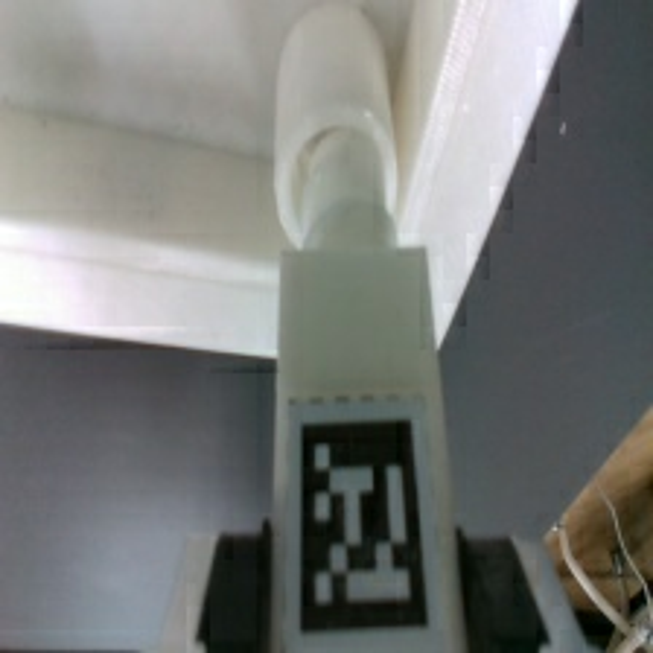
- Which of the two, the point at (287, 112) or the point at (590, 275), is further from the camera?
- The point at (590, 275), by depth.
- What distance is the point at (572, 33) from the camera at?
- It's about 14 centimeters away.
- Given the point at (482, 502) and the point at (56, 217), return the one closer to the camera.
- The closer one is the point at (56, 217).
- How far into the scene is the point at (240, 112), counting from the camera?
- 14 centimeters.
